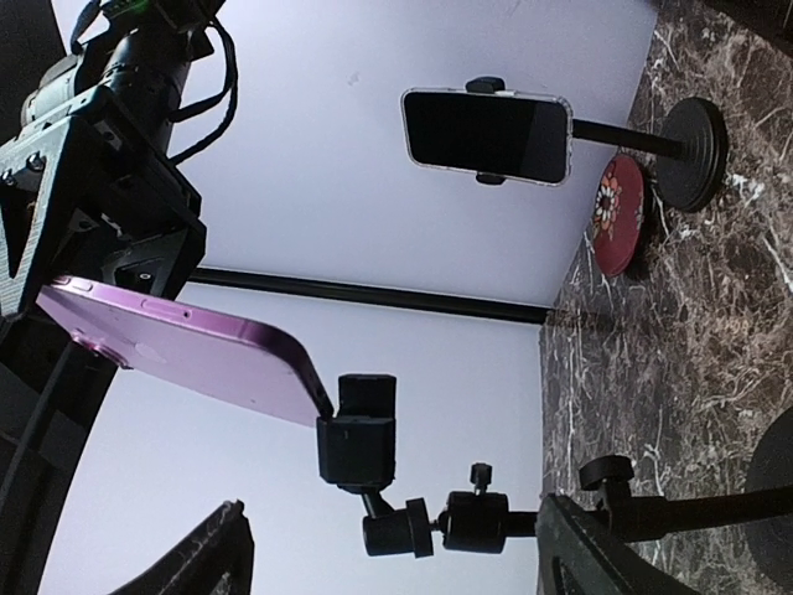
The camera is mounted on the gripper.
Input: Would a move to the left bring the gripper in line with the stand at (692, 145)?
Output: nope
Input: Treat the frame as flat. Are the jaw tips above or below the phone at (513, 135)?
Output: In the frame, the jaw tips are below the phone at (513, 135).
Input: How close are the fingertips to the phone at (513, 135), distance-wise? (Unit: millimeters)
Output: From the fingertips, the distance to the phone at (513, 135) comes to 301 millimeters.
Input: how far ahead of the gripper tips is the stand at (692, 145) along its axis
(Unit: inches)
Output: Depth-wise, along the approach, the stand at (692, 145) lies in front of the fingers by 10.4 inches.
